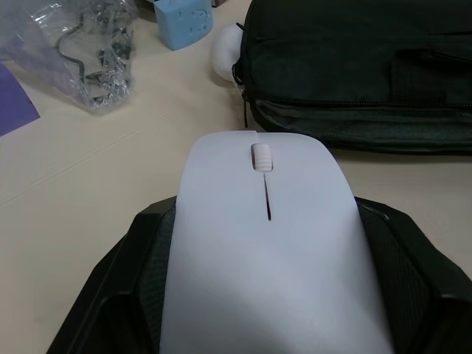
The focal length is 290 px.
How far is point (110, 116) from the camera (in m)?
0.304
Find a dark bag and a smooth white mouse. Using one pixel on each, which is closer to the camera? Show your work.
Dark bag: at (361, 74), depth ≈ 22.0 cm
Smooth white mouse: at (281, 280), depth ≈ 7.0 cm
Depths: 7.0 < 22.0
Closer to the camera: smooth white mouse
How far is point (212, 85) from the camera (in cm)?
31.7
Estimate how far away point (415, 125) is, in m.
0.204
